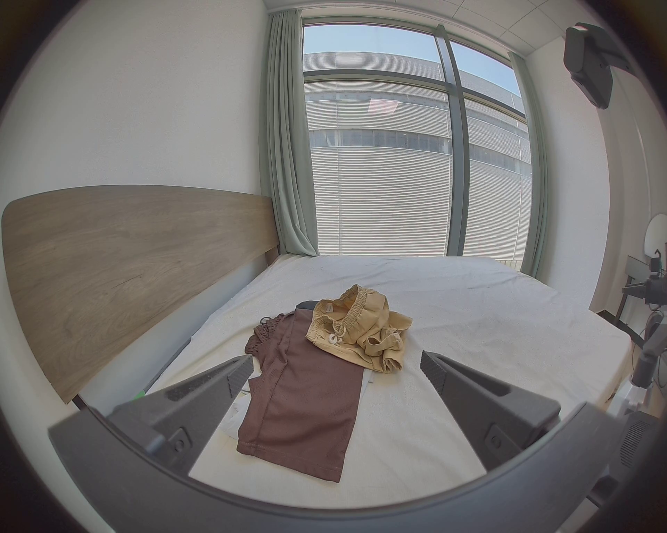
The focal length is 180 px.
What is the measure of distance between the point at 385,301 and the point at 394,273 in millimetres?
578

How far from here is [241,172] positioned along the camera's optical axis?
0.976 meters

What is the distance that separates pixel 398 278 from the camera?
0.976 metres

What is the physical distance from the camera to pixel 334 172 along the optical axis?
4.517 feet

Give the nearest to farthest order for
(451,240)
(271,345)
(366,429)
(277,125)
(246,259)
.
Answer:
(366,429) → (271,345) → (246,259) → (277,125) → (451,240)

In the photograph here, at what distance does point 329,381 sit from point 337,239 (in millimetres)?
1280

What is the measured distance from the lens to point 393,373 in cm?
39.2

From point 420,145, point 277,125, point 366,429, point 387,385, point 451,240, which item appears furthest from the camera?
point 451,240

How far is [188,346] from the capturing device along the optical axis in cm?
42.2

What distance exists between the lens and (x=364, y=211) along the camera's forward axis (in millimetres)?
1469

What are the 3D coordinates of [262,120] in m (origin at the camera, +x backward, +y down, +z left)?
(-1.108, -1.141, 0.553)

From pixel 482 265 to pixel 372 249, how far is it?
927mm

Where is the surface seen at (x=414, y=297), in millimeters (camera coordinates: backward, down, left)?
(-752, 137, -362)

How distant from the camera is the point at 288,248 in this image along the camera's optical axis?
140.1 cm

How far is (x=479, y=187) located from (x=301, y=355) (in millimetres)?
1921

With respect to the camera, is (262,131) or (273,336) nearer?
(273,336)

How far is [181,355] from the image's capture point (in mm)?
386

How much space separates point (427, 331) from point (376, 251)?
1.101m

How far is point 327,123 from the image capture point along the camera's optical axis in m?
1.262

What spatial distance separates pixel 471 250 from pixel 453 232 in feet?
0.863

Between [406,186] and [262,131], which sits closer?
[262,131]

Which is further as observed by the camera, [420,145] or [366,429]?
[420,145]

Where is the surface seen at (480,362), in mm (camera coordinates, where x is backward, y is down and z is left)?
(-372, 266, -408)
